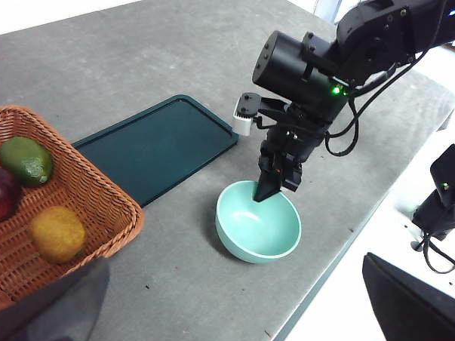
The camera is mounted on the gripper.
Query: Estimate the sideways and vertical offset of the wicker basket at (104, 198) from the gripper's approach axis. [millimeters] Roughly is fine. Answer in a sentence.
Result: To line the gripper up with the wicker basket at (104, 198) in its own frame, it should move 172 mm to the left and 104 mm down.
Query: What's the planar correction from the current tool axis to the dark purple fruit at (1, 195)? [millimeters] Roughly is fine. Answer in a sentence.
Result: To line the gripper up with the dark purple fruit at (1, 195) in its own frame, it should move 282 mm to the left and 88 mm down.
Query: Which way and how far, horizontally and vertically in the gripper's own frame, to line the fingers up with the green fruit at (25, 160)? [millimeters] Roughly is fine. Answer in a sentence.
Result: To center the green fruit at (25, 160) on the tool axis, the gripper moves 275 mm to the left and 59 mm down.
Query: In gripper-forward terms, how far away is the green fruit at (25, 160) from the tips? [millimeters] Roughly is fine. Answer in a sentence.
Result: Along where the gripper points, the separation between its tips and the green fruit at (25, 160) is 321 mm.
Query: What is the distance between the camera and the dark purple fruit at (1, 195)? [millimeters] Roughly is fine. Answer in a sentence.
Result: Relative to the camera, the dark purple fruit at (1, 195) sits at a depth of 411 mm.
